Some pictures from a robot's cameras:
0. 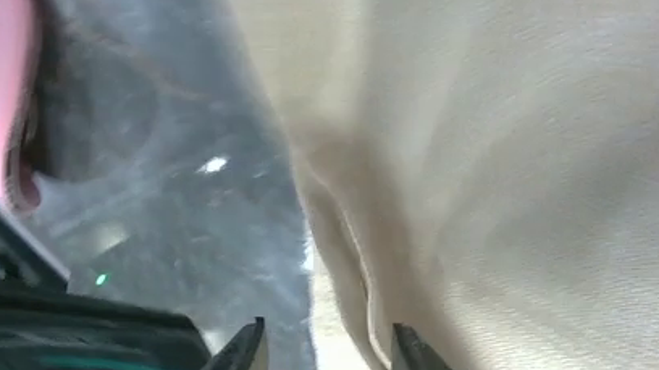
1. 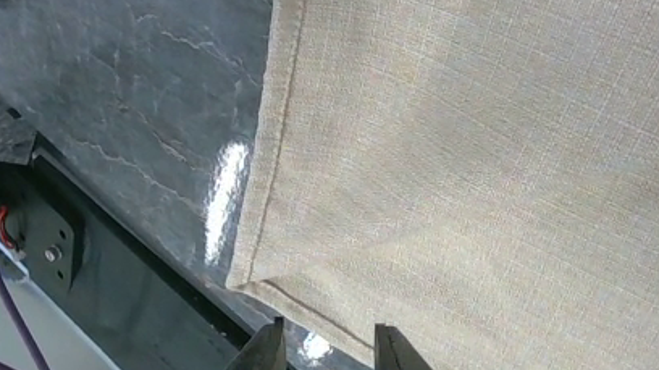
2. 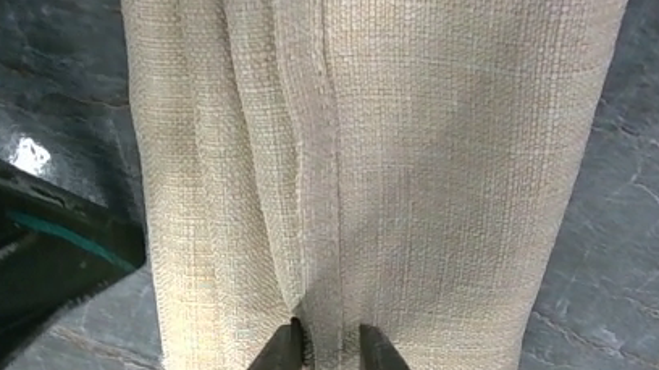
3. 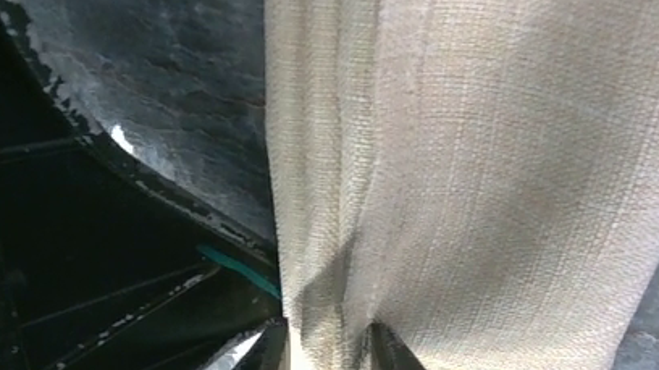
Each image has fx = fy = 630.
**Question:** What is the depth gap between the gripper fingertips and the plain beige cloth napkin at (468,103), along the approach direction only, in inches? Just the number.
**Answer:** 0.9

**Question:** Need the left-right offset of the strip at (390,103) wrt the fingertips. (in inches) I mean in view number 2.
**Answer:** 0.5 to the right

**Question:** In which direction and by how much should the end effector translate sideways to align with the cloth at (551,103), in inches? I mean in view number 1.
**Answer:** 2.6 to the right

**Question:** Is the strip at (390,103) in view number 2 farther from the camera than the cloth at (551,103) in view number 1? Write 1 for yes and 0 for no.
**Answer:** 0

